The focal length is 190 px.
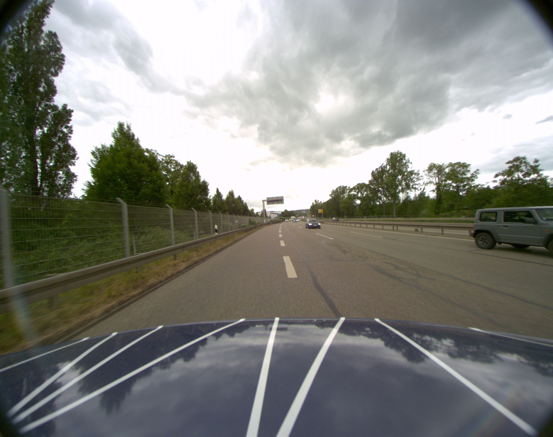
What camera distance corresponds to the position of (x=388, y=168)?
55.3 m

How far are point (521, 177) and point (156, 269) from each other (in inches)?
1797

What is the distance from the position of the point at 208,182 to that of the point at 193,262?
12.2 meters

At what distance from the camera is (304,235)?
1702 centimetres

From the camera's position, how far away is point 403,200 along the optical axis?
6264cm

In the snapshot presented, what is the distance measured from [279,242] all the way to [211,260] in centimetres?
588

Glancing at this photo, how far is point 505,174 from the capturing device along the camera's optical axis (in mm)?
29698

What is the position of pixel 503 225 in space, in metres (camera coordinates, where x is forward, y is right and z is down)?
(7.37, 8.59, 0.20)

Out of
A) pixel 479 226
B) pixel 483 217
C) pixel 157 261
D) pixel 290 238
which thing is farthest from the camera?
pixel 290 238

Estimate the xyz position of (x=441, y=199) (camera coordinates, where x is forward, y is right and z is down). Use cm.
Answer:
(4216, 3562, -451)

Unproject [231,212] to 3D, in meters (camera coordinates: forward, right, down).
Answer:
(32.36, -7.73, -1.38)

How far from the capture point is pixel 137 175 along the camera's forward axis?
9062 millimetres

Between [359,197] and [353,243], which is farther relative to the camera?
[359,197]

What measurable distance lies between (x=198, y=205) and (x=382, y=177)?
199 ft

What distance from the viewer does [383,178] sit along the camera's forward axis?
6004 centimetres

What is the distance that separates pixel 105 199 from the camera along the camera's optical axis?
881 cm

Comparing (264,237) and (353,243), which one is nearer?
(353,243)

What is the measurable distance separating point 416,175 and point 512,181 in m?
26.6

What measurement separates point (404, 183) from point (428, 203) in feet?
28.4

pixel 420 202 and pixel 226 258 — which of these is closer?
pixel 226 258

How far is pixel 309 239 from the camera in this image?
46.6 feet

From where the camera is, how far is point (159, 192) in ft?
33.2

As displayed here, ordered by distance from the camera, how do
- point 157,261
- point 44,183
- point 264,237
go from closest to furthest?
1. point 157,261
2. point 264,237
3. point 44,183
